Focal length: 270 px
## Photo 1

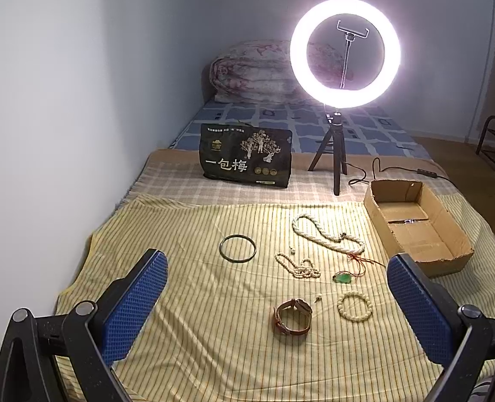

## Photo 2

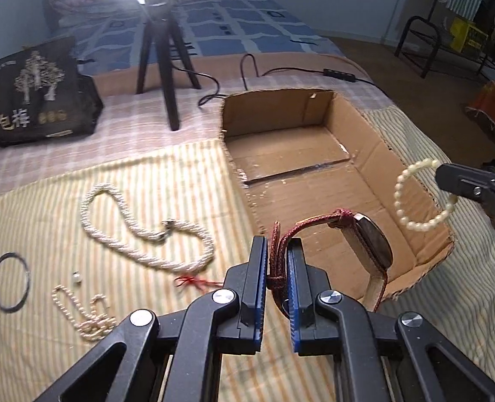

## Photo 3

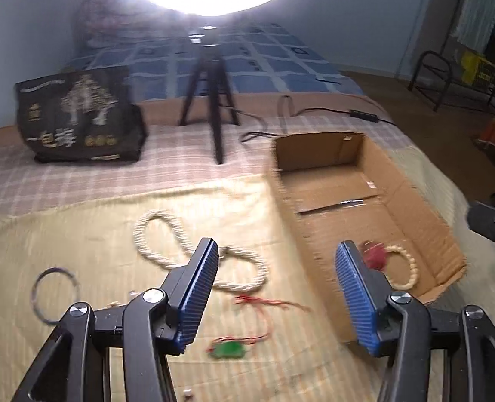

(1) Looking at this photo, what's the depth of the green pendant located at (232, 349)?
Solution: Approximately 225 millimetres.
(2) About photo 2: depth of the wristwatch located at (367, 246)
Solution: Approximately 106 millimetres.
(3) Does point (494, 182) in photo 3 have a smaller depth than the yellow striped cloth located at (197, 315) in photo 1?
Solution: No.
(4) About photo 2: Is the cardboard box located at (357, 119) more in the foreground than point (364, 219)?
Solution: No.
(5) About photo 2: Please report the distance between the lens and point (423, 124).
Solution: Approximately 1024 millimetres.
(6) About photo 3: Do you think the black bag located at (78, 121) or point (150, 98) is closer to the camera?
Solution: The black bag located at (78, 121).
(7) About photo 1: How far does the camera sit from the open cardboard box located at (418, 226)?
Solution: Approximately 519 millimetres.
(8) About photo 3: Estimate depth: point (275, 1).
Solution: Approximately 1292 millimetres.
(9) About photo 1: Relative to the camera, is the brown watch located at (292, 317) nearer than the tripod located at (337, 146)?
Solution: Yes.
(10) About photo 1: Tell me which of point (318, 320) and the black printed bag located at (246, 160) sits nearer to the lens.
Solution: Point (318, 320).
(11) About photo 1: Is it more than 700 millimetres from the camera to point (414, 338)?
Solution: No.
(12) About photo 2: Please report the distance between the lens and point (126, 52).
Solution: Approximately 532 millimetres.
